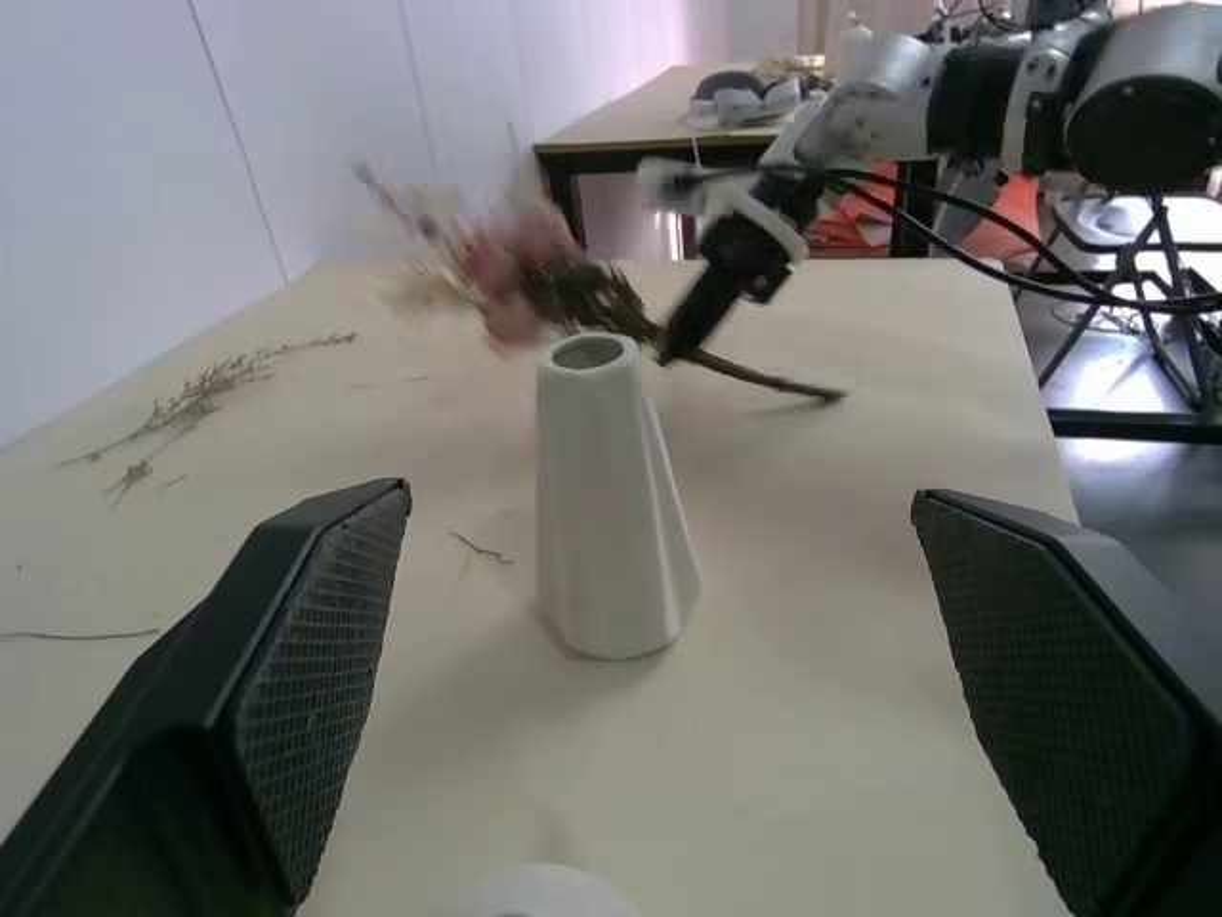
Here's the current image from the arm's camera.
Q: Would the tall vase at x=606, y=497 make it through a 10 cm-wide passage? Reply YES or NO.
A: YES
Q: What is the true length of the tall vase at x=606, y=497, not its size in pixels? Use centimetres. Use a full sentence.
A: Judging from the image, the tall vase at x=606, y=497 is about 14.3 cm long.
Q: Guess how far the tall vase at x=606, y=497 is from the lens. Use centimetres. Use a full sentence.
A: Looking through the camera, the tall vase at x=606, y=497 is about 30.4 cm away.
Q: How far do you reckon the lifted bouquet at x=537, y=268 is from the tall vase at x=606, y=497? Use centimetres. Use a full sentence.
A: The straight-line distance between the lifted bouquet at x=537, y=268 and the tall vase at x=606, y=497 is 16.0 cm.
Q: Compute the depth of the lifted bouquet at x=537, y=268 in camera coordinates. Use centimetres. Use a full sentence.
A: Relative to the camera, the lifted bouquet at x=537, y=268 sits at a depth of 40.5 cm.
